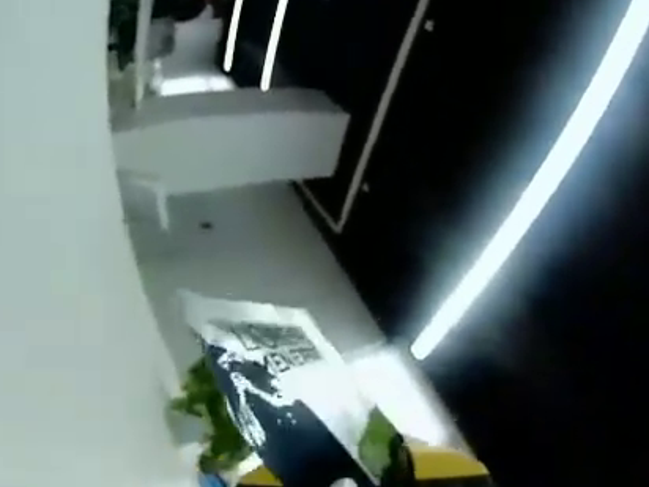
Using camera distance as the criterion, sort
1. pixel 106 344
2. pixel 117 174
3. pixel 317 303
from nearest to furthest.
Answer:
1. pixel 106 344
2. pixel 117 174
3. pixel 317 303

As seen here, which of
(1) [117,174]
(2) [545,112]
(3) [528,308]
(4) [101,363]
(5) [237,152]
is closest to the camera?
(4) [101,363]

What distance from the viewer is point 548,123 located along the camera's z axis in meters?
1.768

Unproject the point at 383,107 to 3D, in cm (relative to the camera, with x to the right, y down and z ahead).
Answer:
(48.0, -119.0, 271.7)

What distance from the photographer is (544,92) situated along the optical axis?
1.733m

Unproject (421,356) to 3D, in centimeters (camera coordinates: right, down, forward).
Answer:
(78.6, 91.6, 253.6)

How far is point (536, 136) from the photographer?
1.869m

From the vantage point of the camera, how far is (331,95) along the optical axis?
11.626ft

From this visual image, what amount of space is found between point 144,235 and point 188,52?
3252 millimetres

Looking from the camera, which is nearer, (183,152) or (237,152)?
(183,152)

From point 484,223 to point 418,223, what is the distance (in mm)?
669

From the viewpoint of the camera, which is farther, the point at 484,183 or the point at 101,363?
the point at 484,183

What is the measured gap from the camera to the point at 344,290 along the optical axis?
3260mm

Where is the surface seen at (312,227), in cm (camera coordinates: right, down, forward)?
(-13.4, -17.9, 377.3)

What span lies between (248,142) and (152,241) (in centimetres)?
136.8

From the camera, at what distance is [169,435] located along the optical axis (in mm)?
747

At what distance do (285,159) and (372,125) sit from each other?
2.807 feet

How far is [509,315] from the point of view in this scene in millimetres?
2227

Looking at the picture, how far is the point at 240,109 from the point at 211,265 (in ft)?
4.732

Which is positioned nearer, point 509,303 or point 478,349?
point 509,303

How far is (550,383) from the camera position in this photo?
6.296 ft

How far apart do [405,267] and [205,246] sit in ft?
6.437

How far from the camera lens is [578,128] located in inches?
47.26
